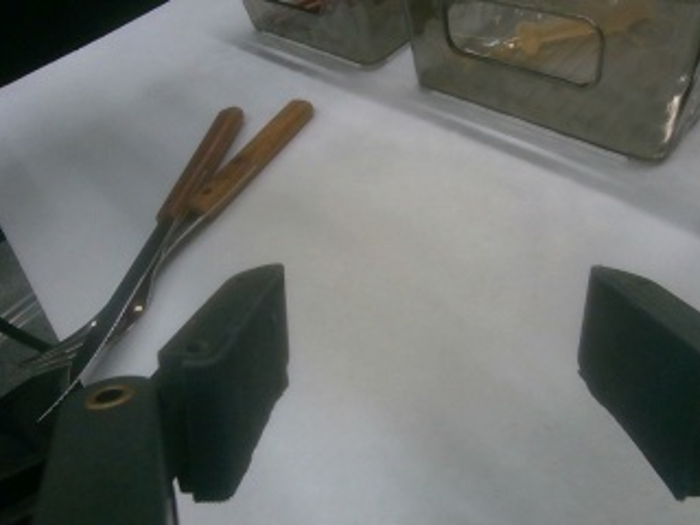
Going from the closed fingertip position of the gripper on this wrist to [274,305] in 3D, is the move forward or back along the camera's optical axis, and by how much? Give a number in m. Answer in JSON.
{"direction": "back", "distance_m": 0.020}

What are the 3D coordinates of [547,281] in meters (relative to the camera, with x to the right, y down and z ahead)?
(0.080, 0.007, 0.185)

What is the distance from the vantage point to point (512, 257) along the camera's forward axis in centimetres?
19.7

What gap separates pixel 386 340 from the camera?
190mm

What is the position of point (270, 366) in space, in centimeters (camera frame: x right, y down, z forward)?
(-1.4, 1.9, 8.8)

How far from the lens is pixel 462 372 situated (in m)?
0.173

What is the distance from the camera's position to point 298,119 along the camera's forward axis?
28.9 cm

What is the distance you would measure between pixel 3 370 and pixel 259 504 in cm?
123.0

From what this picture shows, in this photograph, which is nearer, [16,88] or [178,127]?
[178,127]

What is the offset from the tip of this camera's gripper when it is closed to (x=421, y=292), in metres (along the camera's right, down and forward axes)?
(0.012, 0.006, 0.088)

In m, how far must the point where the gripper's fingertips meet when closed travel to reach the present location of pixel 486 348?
0.077

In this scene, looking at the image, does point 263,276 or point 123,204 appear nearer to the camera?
point 263,276

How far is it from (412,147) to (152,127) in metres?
0.192

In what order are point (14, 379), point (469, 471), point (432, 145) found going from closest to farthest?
point (469, 471) → point (432, 145) → point (14, 379)

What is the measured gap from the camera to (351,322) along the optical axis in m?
0.199

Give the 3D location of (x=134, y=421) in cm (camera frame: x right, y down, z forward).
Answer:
(-2.7, 2.0, 6.2)

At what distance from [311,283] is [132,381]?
0.149 meters

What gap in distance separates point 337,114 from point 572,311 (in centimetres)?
18.5

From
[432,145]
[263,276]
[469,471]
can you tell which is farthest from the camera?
[432,145]

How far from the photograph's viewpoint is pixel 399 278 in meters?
0.206

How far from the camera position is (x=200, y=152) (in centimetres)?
28.8

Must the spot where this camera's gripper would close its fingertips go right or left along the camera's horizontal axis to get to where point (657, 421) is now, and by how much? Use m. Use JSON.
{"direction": "right", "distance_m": 0.031}

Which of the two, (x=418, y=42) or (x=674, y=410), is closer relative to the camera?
(x=674, y=410)

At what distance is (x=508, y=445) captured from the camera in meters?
0.153

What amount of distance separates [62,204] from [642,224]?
0.324m

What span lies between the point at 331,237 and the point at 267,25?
231mm

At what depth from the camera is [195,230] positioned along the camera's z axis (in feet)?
0.858
